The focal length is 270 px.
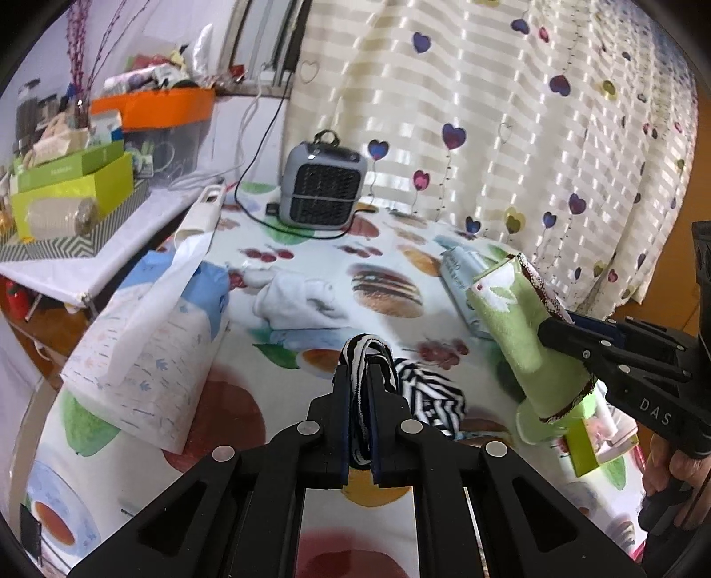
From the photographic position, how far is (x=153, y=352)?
0.405ft

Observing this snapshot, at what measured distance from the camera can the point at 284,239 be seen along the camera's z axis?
1.226 feet

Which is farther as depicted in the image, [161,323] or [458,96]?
[458,96]

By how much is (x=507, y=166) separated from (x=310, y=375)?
65.3cm

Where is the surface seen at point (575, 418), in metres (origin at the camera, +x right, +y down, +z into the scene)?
(0.204, 0.108, 0.174)

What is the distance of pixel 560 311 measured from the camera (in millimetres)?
140

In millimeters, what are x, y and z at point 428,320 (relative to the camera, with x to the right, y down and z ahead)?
(87, 22, 317)

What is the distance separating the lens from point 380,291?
0.34m

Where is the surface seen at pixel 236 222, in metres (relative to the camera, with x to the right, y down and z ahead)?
(-0.181, -0.123, 0.381)

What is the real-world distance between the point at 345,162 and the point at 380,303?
19.8 cm

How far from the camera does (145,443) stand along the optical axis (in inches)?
5.21

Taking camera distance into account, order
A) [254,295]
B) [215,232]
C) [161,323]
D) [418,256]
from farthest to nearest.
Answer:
1. [418,256]
2. [215,232]
3. [254,295]
4. [161,323]

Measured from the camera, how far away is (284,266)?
0.33 m

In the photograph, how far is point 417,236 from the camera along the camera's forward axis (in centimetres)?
50.9

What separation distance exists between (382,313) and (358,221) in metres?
0.24

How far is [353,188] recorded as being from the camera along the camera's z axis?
37.6 centimetres

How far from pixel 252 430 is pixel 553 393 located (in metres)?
0.21

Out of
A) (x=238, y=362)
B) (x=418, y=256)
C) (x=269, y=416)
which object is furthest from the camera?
(x=418, y=256)

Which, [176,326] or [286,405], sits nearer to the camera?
[176,326]

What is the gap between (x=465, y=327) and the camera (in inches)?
12.82

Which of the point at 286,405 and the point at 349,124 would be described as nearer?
the point at 286,405

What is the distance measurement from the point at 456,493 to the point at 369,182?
1.970 ft

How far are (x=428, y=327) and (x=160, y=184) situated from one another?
1.905 feet
